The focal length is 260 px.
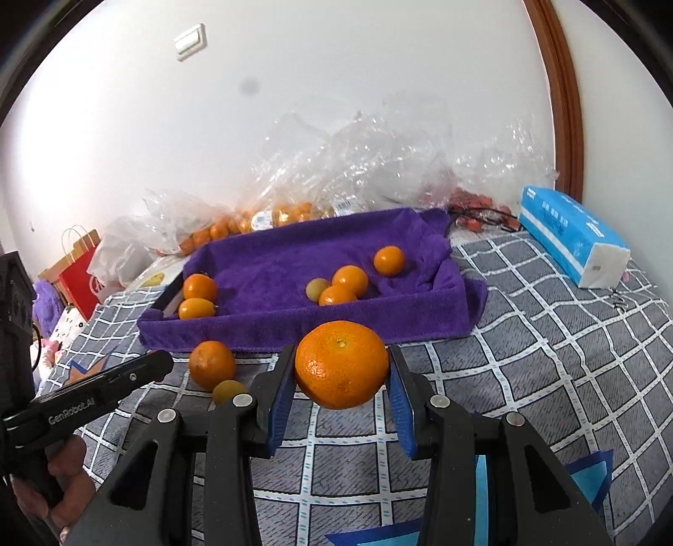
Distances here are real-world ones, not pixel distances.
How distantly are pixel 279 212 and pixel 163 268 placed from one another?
10.88 inches

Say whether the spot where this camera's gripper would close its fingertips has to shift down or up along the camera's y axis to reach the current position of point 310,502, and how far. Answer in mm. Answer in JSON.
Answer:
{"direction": "down", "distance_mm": 79}

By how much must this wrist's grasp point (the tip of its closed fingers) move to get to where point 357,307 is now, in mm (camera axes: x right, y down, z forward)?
(11, -21, 61)

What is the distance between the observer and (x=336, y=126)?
434 mm

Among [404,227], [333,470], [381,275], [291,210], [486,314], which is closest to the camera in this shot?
[333,470]

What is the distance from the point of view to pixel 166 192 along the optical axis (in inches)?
14.86

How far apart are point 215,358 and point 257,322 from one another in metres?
0.04

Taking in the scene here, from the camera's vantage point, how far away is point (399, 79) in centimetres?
36.5

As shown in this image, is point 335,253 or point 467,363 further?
point 335,253

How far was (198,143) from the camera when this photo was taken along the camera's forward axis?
469 millimetres

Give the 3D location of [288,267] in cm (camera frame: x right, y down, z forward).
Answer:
(-6.9, -2.5, 32.9)

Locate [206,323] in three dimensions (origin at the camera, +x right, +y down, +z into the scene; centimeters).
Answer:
(-11.8, 3.2, 20.4)

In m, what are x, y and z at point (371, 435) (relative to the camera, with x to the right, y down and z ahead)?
(0.018, 0.089, 0.135)

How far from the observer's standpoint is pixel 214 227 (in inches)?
19.11

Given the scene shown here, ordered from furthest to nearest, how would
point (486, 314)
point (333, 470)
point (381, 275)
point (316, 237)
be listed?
1. point (316, 237)
2. point (381, 275)
3. point (486, 314)
4. point (333, 470)

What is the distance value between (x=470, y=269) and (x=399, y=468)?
211 mm

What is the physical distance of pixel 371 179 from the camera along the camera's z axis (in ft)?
1.18

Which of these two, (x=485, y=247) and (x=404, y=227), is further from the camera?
(x=404, y=227)

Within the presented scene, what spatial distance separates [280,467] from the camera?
0.12 metres

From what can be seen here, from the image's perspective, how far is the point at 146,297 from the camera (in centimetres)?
34.8

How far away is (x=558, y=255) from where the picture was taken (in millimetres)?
214

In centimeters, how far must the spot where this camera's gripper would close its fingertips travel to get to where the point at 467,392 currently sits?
8.8

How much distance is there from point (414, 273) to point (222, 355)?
200 millimetres

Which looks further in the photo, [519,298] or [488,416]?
[519,298]

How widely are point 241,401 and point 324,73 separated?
1.768 ft

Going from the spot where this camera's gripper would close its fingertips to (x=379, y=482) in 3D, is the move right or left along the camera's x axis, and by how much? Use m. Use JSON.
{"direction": "right", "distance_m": 0.019}

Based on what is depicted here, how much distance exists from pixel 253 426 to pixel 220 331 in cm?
15.7
